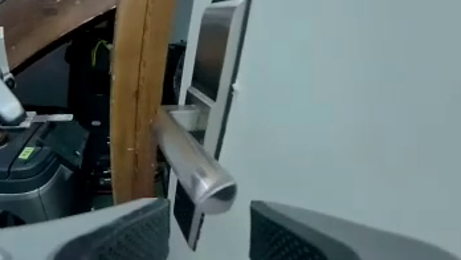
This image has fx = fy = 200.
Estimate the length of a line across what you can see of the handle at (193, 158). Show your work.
Physical size ≈ 2.3 cm
Edges: (176, 175), (203, 149)
Size in pixels = √((203 - 176)² + (175 - 149)²) = 37 px
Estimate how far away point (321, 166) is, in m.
0.095
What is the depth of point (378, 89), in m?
0.070
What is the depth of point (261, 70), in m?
0.143
